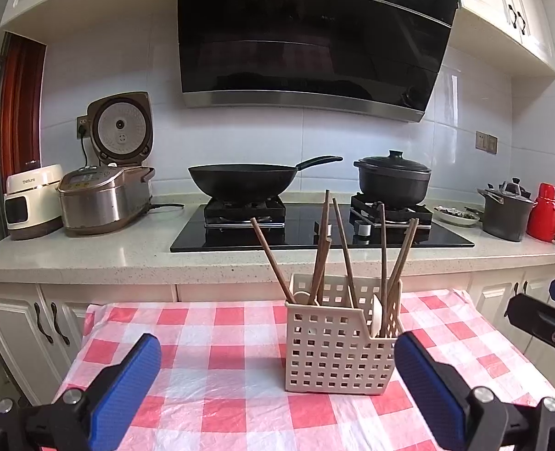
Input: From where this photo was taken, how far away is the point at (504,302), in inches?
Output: 27.2 in
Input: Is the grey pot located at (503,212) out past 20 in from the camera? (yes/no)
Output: yes
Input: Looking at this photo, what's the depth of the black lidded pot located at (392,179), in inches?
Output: 29.4 in
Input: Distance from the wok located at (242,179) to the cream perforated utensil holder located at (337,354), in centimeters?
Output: 49.0 cm
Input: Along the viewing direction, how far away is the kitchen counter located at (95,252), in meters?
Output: 0.572 m
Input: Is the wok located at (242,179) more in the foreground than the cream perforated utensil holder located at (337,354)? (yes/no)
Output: no
